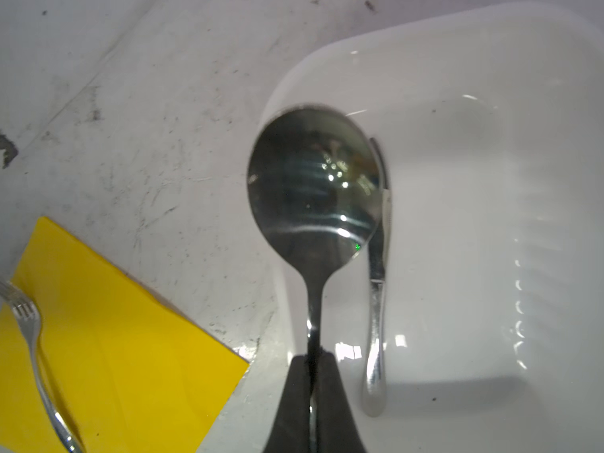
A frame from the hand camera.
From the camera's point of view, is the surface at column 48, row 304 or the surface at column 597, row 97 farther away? The surface at column 48, row 304
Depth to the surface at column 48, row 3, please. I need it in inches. Roughly 8 in
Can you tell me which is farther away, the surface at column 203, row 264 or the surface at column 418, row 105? The surface at column 203, row 264
